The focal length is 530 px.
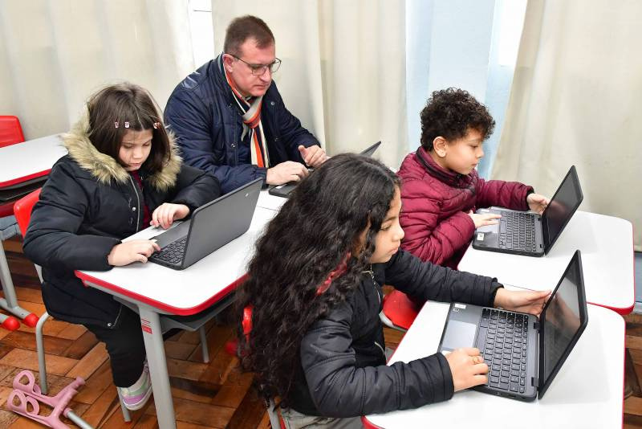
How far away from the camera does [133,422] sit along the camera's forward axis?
184 cm

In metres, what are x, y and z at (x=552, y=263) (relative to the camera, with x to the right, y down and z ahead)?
(0.65, 0.14, 1.50)

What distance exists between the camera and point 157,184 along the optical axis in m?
1.79

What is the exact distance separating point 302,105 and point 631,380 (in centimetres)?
180

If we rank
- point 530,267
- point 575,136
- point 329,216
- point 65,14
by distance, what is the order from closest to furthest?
point 329,216
point 530,267
point 575,136
point 65,14

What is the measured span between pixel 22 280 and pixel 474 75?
2.40 m

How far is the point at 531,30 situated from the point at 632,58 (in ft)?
1.25

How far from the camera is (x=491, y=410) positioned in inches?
38.6

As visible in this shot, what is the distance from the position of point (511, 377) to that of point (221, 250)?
0.89 metres

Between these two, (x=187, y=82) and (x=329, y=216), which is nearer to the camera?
(x=329, y=216)

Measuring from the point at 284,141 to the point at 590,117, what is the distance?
1.29 m

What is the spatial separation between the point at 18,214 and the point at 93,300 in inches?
13.9

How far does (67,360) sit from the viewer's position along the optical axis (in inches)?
84.7

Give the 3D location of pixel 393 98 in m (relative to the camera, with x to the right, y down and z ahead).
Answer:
(0.32, -0.52, 2.38)

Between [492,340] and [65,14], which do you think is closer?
[492,340]

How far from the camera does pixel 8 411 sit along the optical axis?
190 cm

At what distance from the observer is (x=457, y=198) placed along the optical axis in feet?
5.80

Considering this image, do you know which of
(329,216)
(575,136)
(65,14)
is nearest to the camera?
(329,216)

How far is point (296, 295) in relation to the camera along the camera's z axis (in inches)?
40.5

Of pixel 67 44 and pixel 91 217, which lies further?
pixel 67 44

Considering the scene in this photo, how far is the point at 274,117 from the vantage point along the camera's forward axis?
2361mm

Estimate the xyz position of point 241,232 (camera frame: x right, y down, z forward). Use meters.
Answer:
(-0.25, 0.06, 1.66)

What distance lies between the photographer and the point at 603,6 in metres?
1.98
